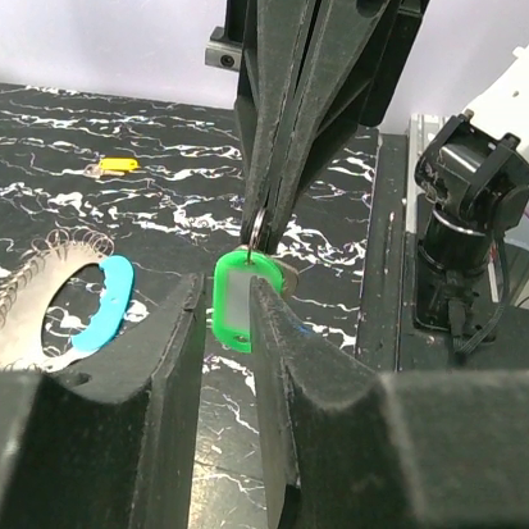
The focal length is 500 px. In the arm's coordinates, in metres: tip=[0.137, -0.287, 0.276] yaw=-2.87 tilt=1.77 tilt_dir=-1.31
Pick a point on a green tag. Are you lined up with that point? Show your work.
Green tag: at (235, 273)
Spot straight below the gripper: (226, 288)
Offset right in the picture ≈ 0.003 m
Offset up in the picture ≈ 0.002 m
Picture right, in the arm's axes = (cos(yaw), sin(yaw)) = (cos(-2.87), sin(-2.87)) = (-0.963, -0.268)
Picture up, in the arm's axes = (-sin(yaw), cos(yaw)) = (0.268, -0.963)
Move = offset right × picture right + offset up × picture up = 0.003 × (-0.963, -0.268) + 0.002 × (0.268, -0.963) = (-0.002, -0.003) m
Target = tip + move = (0.137, -0.287) + (-0.002, -0.003) = (0.135, -0.290) m
Length of the move = √((-0.002)² + (-0.003)²) = 0.004 m
Lined up (within 0.02 m)? 0.004 < 0.02, so yes
